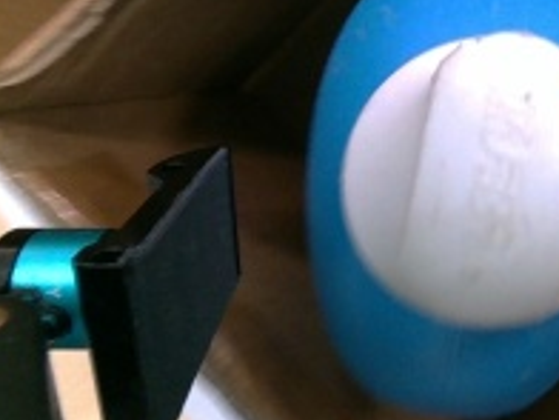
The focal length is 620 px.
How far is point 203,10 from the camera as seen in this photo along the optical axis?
0.491 ft

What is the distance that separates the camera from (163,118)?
7.02 inches

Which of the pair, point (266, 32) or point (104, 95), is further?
point (266, 32)

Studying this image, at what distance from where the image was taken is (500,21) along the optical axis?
9.5 cm

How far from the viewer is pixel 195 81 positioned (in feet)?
0.66

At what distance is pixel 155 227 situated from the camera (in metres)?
0.08

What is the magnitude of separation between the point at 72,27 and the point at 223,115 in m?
0.11

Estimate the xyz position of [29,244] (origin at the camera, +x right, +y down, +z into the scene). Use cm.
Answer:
(-3.1, 0.4, 8.5)

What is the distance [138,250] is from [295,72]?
7.45 inches

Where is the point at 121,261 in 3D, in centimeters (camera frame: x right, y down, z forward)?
(-1.7, 0.5, 7.2)

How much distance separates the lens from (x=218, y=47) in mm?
185

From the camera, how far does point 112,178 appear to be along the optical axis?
13.1 centimetres

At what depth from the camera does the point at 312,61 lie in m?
0.25

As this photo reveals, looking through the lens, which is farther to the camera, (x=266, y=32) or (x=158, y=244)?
(x=266, y=32)
